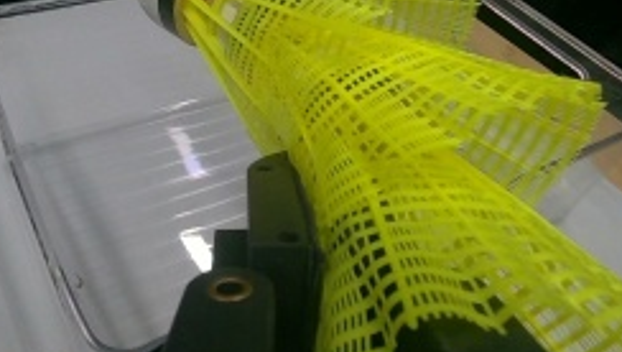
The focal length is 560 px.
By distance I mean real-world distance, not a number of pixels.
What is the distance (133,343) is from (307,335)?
15.2cm

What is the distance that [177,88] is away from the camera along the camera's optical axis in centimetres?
31.3

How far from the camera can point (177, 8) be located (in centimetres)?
13.6

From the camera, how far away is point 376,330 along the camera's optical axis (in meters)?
0.072

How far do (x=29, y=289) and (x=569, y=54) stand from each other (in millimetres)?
274

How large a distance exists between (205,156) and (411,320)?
22.7 centimetres

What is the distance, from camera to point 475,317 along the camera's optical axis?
0.068 m

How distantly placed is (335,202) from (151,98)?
240mm

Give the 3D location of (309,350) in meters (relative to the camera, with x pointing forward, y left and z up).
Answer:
(0.080, 0.000, -0.025)

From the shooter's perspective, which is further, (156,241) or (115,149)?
(115,149)

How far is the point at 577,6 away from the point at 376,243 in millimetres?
1765

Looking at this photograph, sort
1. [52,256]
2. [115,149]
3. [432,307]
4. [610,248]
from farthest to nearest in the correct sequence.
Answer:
[610,248], [115,149], [52,256], [432,307]

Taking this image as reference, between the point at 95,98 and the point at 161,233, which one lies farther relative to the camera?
the point at 95,98

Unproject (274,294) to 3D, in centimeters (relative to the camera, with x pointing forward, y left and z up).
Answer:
(7.0, 0.5, -1.5)

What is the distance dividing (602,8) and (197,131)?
70.46 inches

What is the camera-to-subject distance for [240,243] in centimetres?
8.5

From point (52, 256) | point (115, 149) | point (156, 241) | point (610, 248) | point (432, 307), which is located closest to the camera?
point (432, 307)

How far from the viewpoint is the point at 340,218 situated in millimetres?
84

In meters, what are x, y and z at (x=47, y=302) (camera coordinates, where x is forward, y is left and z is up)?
(0.213, 0.105, -0.051)

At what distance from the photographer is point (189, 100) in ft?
1.008

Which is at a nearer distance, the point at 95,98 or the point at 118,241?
the point at 118,241

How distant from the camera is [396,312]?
0.073 meters

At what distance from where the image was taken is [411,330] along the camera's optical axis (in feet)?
0.225
